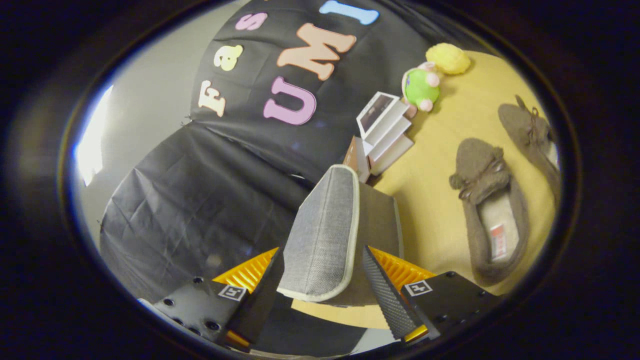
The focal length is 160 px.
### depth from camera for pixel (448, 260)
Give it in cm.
17.1 cm

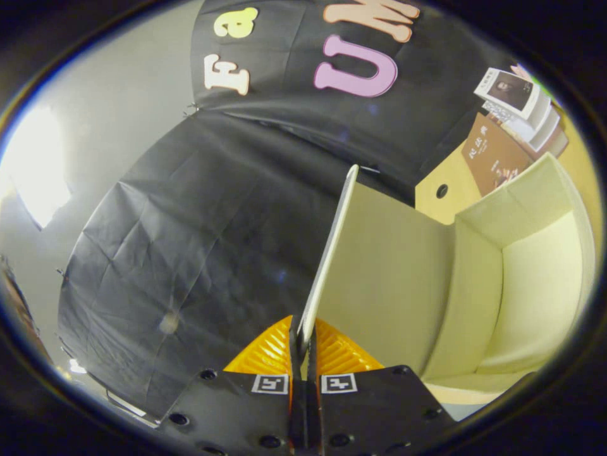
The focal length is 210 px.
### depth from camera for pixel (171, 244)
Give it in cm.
67.2 cm

